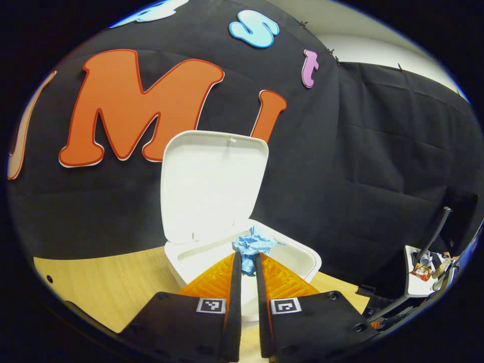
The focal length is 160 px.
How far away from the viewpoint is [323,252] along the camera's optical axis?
2.818ft

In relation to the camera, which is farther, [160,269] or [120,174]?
[160,269]

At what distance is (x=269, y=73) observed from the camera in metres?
0.496

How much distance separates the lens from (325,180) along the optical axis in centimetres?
87.7

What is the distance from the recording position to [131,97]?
0.261 meters

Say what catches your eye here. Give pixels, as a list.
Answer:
- crumpled paper (252, 247)

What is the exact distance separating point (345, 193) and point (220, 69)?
0.909 meters

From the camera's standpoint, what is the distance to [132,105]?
0.897 feet

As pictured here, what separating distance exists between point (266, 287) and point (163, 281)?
1.702ft

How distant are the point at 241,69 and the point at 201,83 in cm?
16.9

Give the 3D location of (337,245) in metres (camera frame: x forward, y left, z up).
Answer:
(0.802, -0.591, -0.449)

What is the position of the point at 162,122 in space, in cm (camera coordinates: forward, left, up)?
(34.9, 20.2, 16.8)

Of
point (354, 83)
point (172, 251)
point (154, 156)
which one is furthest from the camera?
point (354, 83)

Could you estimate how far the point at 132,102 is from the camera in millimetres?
269

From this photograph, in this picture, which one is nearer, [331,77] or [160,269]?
[160,269]

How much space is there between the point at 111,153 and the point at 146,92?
0.184m

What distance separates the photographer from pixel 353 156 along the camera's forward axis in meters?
0.750

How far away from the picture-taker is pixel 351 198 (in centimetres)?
76.4
